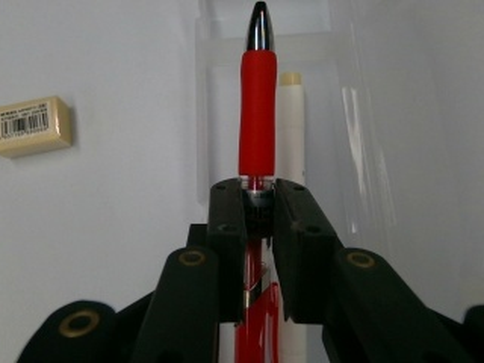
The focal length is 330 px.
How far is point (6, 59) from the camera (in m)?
0.176
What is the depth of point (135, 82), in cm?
16.9
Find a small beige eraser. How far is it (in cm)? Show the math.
Location: (31, 123)
Edge pixels: (25, 102), (34, 153)
Size in pixels = sqrt((34 - 25)^2 + (153 - 102)^2) = 52 px
Real size: about 2.4 cm
Distance = focal length * real size / size in pixels = 330 * 2.4 / 52 = 15.2 cm
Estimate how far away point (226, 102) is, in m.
0.163
